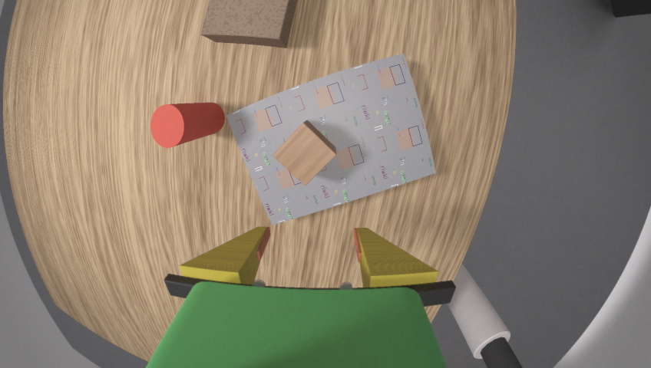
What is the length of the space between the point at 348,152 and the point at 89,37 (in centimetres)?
41.6

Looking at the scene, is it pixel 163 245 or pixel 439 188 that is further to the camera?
pixel 163 245

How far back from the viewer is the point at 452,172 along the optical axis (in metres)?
0.264

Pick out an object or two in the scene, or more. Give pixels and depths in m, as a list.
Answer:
- box [249, 21]: 0.183 m
- book [350, 120]: 0.220 m
- cylinder [185, 123]: 0.170 m
- cube [305, 152]: 0.193 m

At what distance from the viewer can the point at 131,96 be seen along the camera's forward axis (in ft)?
0.776

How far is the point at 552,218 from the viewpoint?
4.088 feet

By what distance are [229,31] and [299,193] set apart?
0.553ft

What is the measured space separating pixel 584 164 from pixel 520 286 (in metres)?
1.059

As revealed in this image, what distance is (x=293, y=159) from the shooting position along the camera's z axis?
195 millimetres

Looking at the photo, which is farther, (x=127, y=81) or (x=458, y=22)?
(x=127, y=81)

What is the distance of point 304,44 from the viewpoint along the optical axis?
225mm

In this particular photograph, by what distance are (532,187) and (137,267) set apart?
181.2cm

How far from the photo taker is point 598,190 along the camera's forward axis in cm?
117.5

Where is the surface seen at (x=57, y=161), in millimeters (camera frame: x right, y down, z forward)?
(-481, -41, 262)

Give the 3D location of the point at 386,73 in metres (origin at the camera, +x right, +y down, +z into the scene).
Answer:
(0.055, -0.100, 0.206)

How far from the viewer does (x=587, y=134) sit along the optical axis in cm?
104.8

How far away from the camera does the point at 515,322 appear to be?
1.577m

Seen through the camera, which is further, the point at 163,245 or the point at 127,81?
the point at 163,245
